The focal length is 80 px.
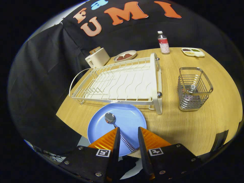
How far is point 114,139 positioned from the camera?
0.314 ft

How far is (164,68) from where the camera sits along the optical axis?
0.35 m

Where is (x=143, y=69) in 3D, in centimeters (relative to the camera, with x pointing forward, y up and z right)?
(39.2, 12.3, 10.3)

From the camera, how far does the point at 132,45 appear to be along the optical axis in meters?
0.67

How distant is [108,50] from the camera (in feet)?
2.65

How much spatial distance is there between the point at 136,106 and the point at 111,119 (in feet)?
0.32

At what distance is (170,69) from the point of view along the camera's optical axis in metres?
0.33

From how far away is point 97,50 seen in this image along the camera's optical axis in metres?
0.63

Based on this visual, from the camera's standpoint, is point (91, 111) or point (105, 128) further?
point (91, 111)

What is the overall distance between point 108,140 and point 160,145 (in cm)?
6.8

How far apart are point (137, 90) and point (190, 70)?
0.27 meters

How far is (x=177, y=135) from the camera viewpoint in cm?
14.4

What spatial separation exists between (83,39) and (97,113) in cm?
100.7

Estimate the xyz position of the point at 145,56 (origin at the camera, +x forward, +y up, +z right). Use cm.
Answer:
(51.1, 27.6, 16.1)

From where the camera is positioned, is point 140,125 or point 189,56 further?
point 189,56

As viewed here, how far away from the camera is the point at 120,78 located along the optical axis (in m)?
0.42

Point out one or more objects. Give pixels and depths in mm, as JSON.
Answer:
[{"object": "plate", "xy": [130, 117], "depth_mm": 239}]

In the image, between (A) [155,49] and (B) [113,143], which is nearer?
(B) [113,143]
